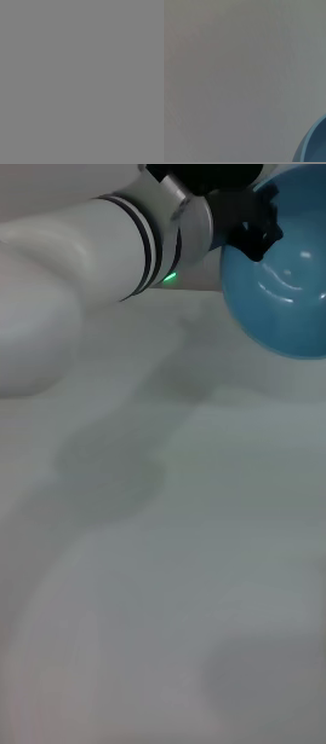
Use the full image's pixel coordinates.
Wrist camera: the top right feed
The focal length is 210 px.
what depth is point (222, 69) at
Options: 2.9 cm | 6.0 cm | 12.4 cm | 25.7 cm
25.7 cm
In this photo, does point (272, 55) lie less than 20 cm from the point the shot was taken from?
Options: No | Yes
No
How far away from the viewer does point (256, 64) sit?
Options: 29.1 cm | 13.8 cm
29.1 cm
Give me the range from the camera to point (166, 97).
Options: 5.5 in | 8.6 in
8.6 in
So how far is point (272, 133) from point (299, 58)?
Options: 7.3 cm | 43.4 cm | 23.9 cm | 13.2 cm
13.2 cm
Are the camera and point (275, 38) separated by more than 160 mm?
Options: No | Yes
Yes
